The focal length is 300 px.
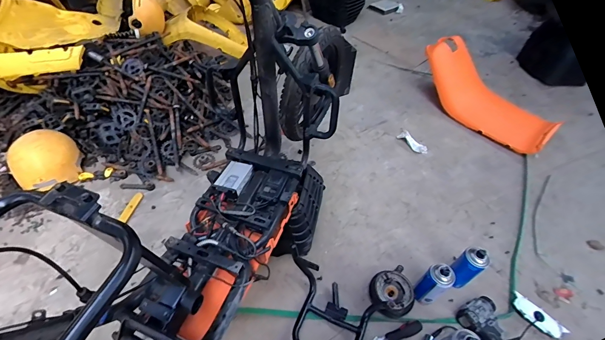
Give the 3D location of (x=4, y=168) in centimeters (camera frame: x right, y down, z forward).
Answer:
(-109.1, -0.7, 111.6)

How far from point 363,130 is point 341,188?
0.36 m

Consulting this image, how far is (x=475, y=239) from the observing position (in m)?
1.06

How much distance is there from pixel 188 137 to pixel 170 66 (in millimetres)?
380

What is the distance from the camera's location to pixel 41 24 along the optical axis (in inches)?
53.96

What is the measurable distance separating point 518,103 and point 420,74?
0.67 m

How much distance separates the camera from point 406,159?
4.282ft

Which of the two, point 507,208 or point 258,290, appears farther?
point 507,208

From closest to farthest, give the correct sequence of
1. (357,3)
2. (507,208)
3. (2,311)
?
(2,311) → (507,208) → (357,3)

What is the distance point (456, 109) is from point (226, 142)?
3.559 ft

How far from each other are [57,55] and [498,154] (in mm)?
1779

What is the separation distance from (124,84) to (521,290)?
5.299ft

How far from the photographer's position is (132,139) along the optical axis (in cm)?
118.7

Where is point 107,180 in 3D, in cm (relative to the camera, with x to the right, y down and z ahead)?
(-73.1, 3.9, 114.2)

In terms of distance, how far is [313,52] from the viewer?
2.556 feet

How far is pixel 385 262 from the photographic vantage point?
39.46 inches

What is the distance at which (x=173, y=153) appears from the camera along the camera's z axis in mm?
1185

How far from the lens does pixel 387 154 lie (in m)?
1.32

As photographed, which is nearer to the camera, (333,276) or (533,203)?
(333,276)

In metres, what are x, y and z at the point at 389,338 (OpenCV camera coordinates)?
(0.237, 0.458, 0.825)

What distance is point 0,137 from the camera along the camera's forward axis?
4.101 ft

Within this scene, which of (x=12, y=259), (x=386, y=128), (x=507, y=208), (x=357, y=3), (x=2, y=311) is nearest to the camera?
(x=2, y=311)

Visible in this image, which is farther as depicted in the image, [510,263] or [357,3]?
[357,3]
